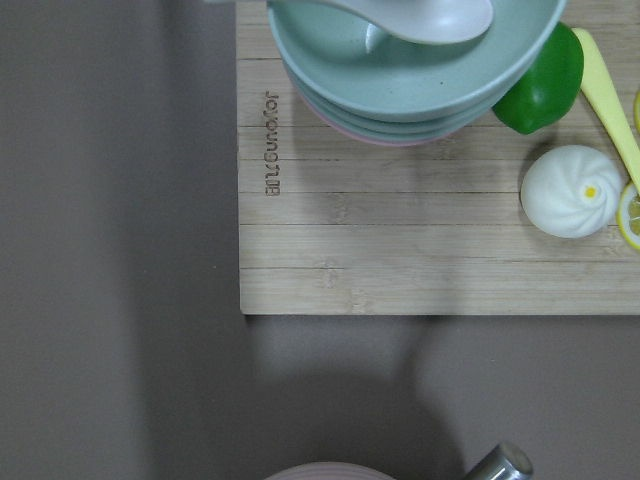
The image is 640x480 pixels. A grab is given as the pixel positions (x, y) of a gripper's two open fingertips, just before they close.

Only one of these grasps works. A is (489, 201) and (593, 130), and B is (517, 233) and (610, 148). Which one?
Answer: B

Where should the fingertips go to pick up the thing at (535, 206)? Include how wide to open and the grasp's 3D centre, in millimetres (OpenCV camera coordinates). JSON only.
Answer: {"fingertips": [[557, 251], [565, 130]], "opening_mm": 81, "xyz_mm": [162, -32, 311]}

